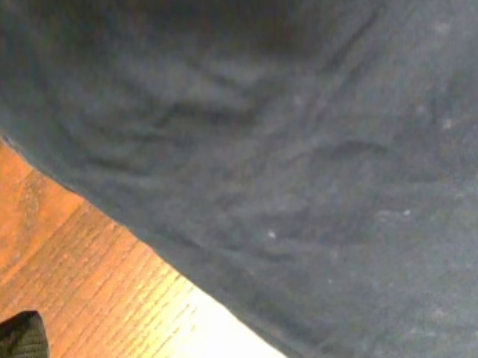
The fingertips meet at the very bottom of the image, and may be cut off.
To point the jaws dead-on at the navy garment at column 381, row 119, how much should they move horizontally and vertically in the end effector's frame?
right by 4.7 centimetres and up by 1.9 centimetres
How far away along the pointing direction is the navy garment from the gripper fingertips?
approximately 10.3 centimetres
